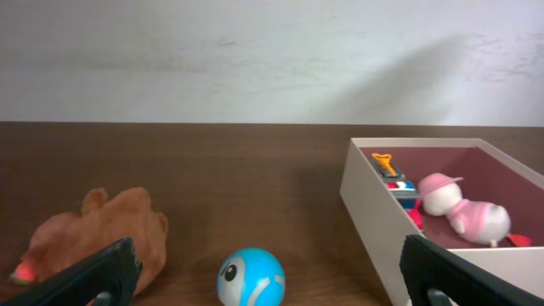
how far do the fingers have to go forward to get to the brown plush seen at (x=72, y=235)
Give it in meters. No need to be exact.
That'd be 0.11 m.
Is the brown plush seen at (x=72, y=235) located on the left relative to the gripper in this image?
yes
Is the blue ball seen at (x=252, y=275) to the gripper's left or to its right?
Hmm, left.
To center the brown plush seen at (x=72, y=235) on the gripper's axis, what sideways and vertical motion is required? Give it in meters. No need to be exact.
The in-plane displacement from the gripper axis to the brown plush seen at (x=72, y=235) amounts to 0.17 m left and 0.09 m down.
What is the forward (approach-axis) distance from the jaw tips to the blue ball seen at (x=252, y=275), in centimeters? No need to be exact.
The blue ball seen at (x=252, y=275) is 8 cm ahead.
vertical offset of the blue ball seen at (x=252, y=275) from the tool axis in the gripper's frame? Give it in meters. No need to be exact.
The up/down offset of the blue ball seen at (x=252, y=275) from the tool axis, in the gripper's own frame, is 0.11 m down.
